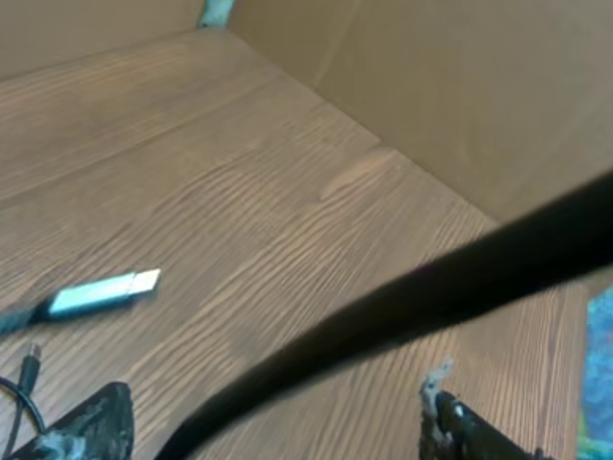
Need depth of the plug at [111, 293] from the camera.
Around 18.9 in
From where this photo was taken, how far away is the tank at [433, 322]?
Not found
